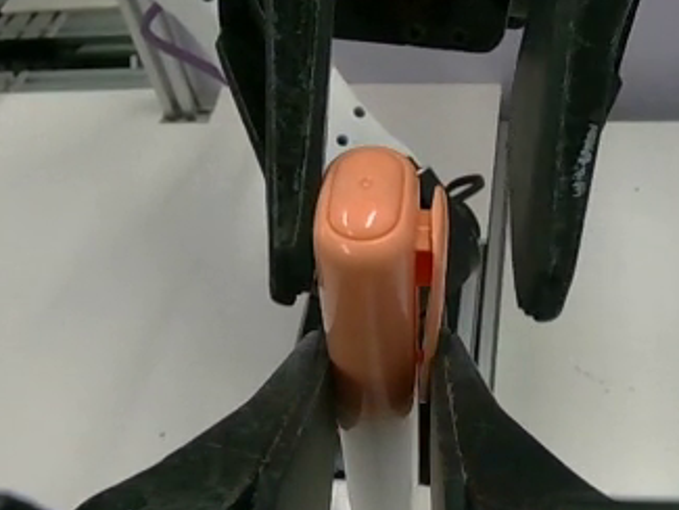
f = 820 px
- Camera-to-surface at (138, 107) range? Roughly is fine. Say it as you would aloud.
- Eight hundred eighteen millimetres
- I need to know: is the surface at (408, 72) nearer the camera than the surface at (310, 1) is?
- No
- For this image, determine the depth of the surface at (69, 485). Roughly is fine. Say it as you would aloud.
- Five hundred fifty-two millimetres
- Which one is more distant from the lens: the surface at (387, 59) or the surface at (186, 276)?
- The surface at (387, 59)
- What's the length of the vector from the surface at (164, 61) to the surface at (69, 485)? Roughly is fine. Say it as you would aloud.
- Three hundred eighty-one millimetres
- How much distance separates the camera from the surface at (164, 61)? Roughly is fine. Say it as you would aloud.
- Seven hundred fifty-two millimetres
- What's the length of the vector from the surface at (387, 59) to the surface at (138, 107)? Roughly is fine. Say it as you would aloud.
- Two hundred fifty millimetres
